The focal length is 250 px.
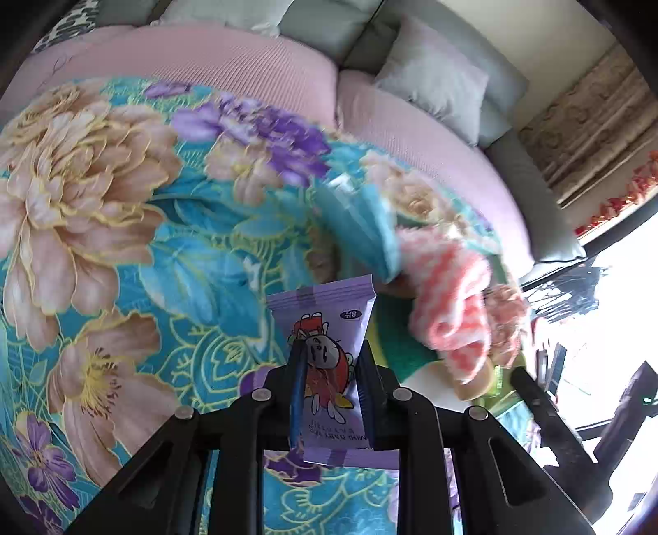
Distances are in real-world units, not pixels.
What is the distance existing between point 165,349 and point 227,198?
136 millimetres

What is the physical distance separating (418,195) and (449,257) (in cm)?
21.1

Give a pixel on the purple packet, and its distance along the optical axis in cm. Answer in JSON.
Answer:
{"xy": [325, 329], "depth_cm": 10.7}

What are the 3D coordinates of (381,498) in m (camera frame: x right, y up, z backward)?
(0.047, -0.185, -0.156)

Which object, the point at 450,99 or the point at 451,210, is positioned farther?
the point at 450,99

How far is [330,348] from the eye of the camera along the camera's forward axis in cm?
10.6

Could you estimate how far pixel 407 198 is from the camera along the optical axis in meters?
0.328

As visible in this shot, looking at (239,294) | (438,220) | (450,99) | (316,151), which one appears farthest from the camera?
(450,99)

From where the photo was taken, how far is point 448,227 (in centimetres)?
26.3

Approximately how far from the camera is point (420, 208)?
0.335 meters

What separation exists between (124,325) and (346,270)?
0.172 m

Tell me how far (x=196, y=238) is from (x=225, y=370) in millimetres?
102

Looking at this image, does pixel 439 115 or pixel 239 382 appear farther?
pixel 439 115

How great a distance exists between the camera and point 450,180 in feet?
1.523

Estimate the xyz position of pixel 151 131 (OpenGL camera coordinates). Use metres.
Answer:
(-0.191, 0.164, -0.187)

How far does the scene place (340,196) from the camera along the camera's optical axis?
0.179m

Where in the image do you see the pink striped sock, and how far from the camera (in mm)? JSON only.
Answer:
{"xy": [448, 296], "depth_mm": 162}

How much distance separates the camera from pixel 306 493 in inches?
5.49

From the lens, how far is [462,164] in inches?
21.01
